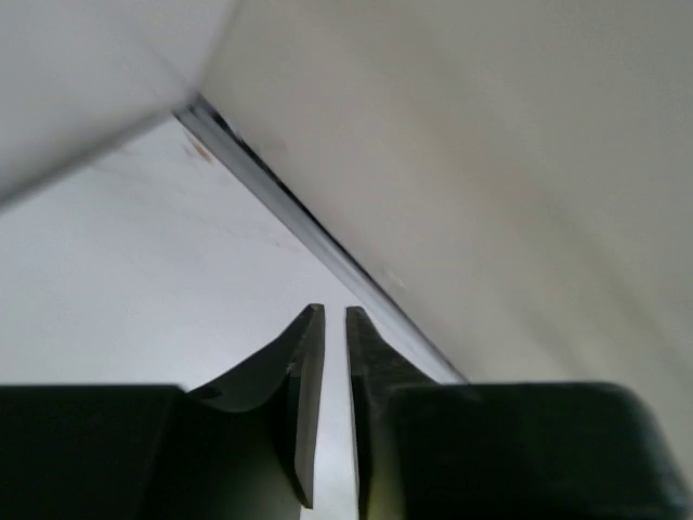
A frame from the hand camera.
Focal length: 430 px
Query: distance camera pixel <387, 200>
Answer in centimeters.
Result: roughly 53.4 centimeters
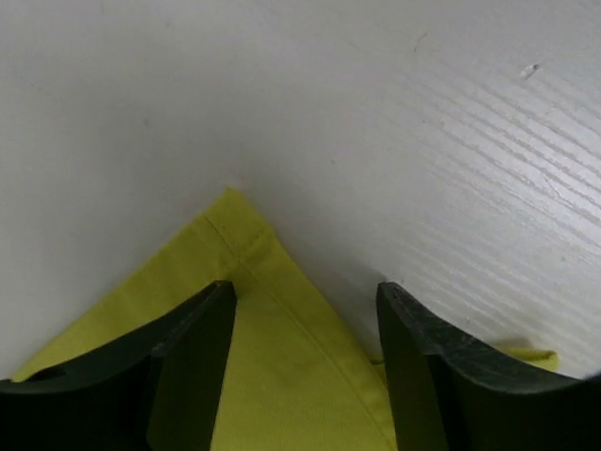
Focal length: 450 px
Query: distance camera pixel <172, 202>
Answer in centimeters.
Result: roughly 15.2 centimeters
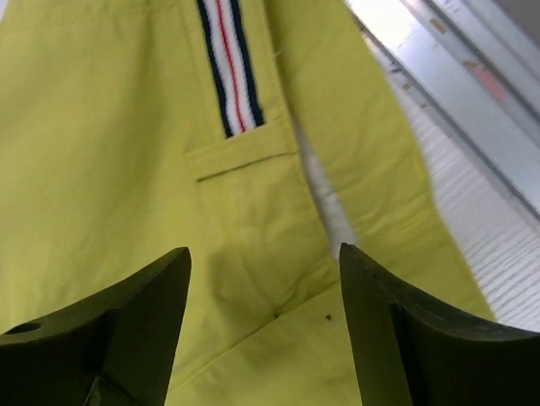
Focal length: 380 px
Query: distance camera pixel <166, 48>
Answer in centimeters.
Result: roughly 18.8 centimeters
